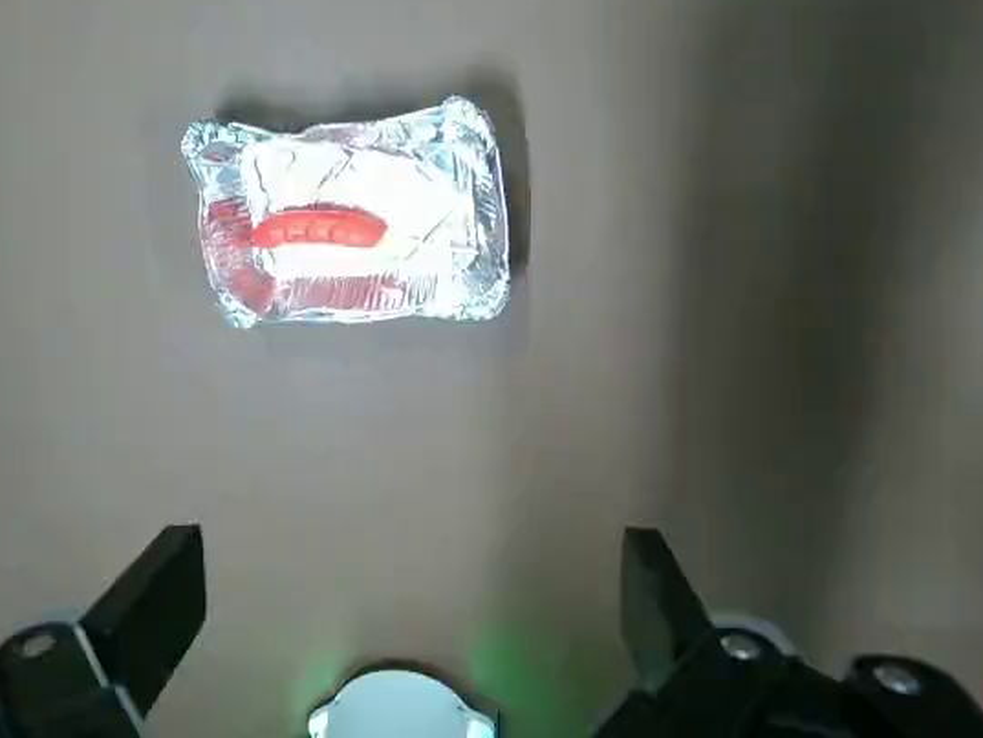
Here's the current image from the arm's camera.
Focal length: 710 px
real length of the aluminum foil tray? About 0.221 meters.
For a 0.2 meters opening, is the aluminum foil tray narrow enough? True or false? True.
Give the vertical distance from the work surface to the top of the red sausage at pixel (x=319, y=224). About 0.022 meters.
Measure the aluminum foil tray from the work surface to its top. About 0.047 meters.
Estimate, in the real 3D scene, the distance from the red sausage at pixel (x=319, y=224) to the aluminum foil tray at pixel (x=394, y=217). About 0.057 meters.
